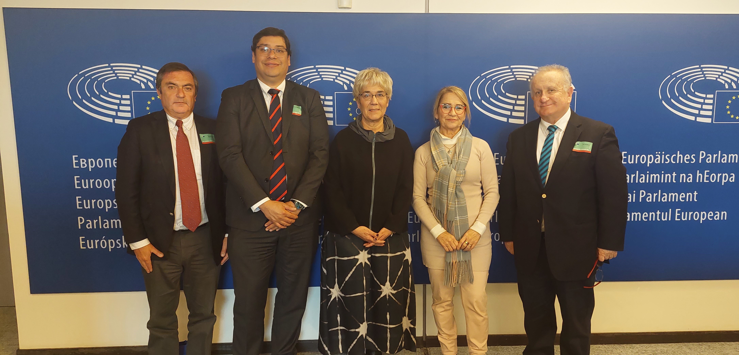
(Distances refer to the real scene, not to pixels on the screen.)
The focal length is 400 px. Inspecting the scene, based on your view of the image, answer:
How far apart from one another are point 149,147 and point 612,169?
2.61 m

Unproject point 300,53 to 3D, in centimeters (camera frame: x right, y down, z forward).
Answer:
(-47, -84, 270)

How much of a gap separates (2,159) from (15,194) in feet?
0.81

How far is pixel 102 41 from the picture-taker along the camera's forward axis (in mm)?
2635

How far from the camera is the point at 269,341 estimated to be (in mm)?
2979

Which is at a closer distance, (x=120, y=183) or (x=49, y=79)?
(x=120, y=183)

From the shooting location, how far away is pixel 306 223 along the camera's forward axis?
7.97 feet

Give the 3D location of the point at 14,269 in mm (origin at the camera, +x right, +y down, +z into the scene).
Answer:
(-2502, 650, 2809)

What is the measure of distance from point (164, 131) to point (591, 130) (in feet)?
8.08

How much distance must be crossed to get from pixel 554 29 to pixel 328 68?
1.58 meters

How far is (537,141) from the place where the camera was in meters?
2.42

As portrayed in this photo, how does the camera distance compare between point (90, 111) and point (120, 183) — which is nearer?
point (120, 183)

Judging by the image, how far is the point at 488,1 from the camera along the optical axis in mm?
2738

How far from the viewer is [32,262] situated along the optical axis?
9.14 feet

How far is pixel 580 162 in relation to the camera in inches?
89.5

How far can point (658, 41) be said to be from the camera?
9.07ft

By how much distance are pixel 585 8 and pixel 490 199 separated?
5.10ft

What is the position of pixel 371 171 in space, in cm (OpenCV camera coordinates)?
(1, -4, 233)

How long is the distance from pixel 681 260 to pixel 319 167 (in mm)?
2738

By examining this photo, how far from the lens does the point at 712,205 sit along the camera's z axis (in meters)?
2.88
